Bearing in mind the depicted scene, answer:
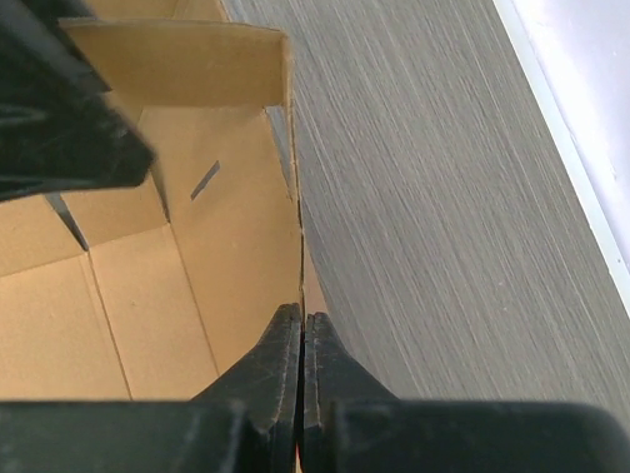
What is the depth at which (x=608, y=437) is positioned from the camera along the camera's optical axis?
33 millimetres

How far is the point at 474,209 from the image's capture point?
16.04 inches

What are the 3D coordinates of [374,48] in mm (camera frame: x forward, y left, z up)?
(413, -49, 156)

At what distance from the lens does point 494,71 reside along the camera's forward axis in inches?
17.14

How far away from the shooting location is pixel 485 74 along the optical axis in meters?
0.43

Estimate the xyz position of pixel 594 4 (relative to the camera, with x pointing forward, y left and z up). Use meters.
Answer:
(0.399, -0.224, 0.186)

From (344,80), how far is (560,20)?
20.3 centimetres

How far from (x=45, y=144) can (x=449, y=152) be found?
347 mm

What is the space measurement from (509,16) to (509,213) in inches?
7.23

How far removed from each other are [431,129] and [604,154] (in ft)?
0.53

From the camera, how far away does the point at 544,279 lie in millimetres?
411

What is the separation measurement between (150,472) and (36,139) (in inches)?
4.25

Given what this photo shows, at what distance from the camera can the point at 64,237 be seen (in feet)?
1.05

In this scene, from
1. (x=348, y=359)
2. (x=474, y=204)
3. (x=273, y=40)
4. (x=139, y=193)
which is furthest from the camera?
(x=474, y=204)

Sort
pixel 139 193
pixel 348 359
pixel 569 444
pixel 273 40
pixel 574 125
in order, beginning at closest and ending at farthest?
pixel 569 444 → pixel 348 359 → pixel 273 40 → pixel 139 193 → pixel 574 125

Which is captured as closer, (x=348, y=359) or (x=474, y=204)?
(x=348, y=359)

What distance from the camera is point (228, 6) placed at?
39.0 cm

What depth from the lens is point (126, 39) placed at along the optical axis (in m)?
0.14

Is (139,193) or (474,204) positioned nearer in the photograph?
(139,193)

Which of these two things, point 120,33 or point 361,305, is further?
point 361,305

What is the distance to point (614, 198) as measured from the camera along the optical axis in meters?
0.44

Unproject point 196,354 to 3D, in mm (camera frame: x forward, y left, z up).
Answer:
(337, 82, -82)
